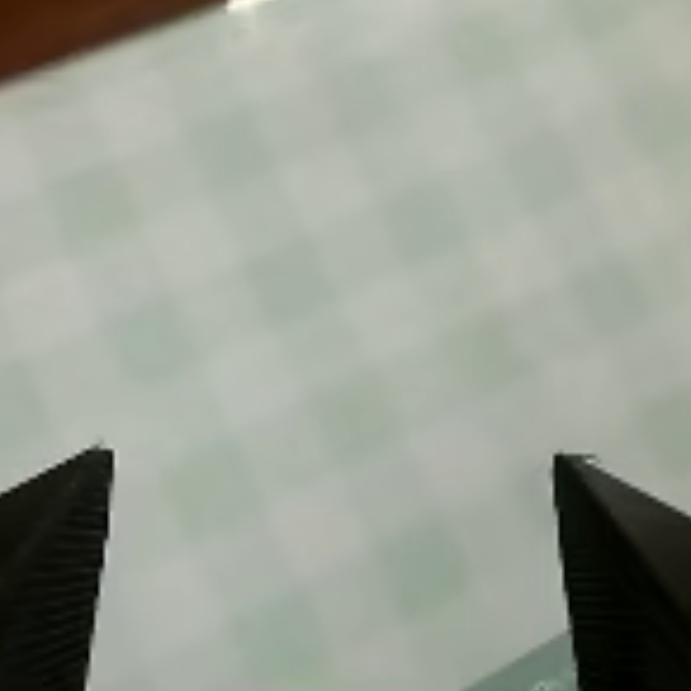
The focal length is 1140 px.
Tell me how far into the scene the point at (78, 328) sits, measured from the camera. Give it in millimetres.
Roughly 570 millimetres from the viewpoint.
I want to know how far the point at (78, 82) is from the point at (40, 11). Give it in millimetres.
roughly 50 millimetres
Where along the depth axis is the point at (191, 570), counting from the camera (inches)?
Approximately 21.5 inches.
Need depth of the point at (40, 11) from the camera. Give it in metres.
Roughly 0.616 metres from the viewpoint.
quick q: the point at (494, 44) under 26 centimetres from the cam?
no
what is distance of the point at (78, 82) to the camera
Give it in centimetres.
60.4 centimetres.
